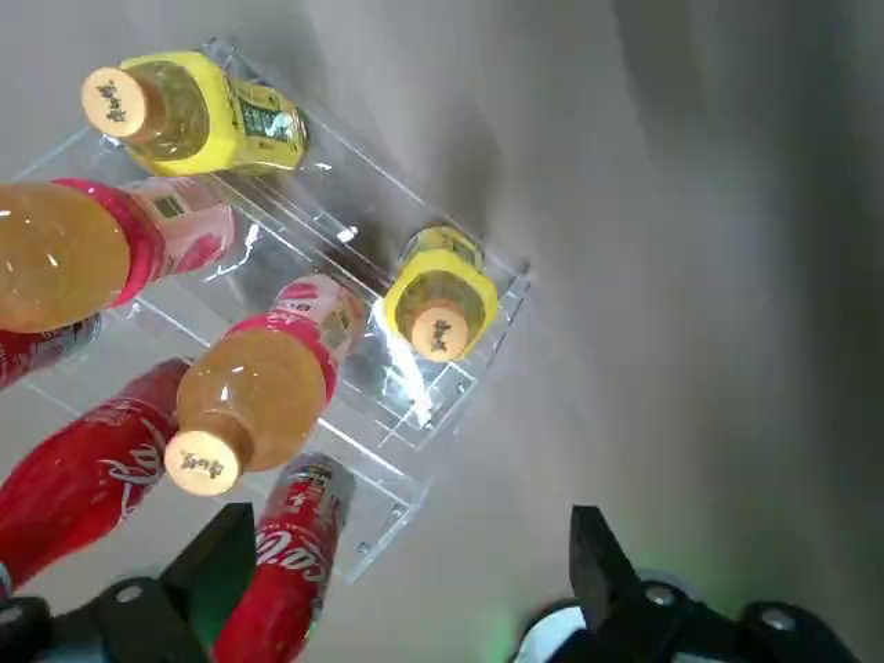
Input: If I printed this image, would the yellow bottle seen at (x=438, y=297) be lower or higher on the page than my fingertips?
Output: Higher
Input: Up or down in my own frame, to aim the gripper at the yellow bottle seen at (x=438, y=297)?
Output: Up
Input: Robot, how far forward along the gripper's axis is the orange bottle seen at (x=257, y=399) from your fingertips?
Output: Roughly 8.0 cm
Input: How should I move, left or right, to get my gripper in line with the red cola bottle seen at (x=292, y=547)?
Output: Left
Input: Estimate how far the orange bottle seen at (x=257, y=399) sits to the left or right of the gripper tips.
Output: 7.5 cm to the left
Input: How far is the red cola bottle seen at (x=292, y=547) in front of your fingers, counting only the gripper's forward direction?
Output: Roughly 11.0 cm
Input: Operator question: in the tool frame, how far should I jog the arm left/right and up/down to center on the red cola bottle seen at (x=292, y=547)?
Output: 7.2 cm to the left, 7.2 cm down
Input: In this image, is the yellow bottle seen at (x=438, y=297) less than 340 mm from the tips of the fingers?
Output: Yes
